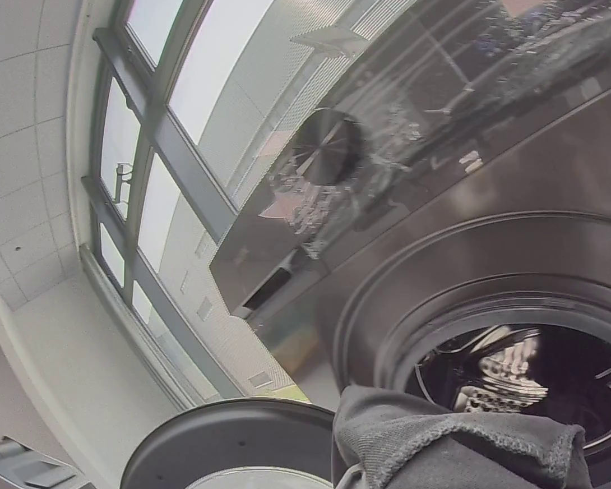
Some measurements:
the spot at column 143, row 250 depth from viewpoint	2475 mm
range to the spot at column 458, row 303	217 mm
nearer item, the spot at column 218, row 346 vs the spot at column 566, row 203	the spot at column 566, row 203
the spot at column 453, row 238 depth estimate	200 mm
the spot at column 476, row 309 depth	204 mm
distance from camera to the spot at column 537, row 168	144 mm
